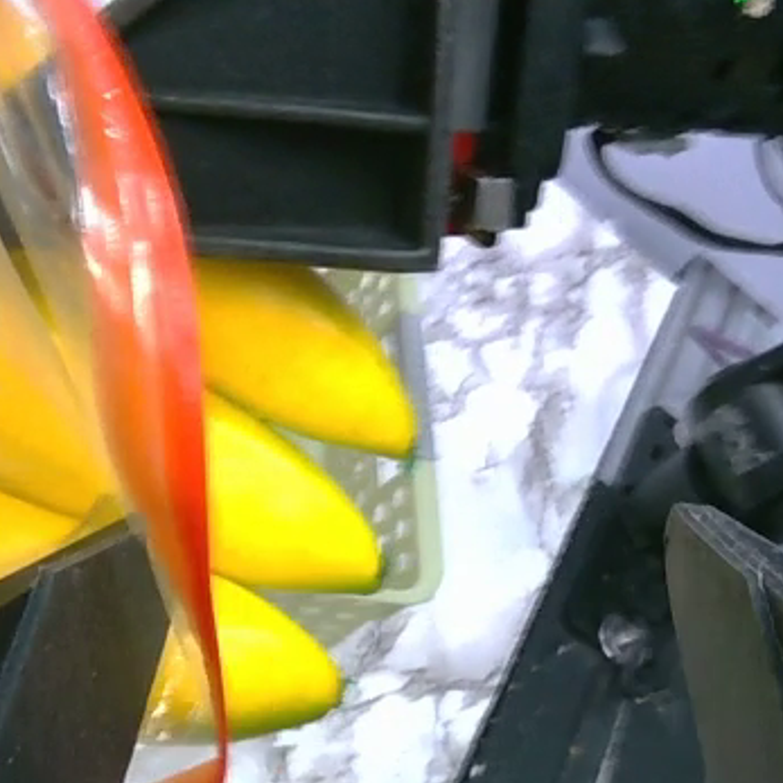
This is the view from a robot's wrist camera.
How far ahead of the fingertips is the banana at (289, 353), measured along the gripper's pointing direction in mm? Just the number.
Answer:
32
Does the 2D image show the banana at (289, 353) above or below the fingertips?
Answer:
above
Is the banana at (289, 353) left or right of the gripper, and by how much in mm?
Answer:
24 left
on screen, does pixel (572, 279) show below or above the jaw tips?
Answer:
above
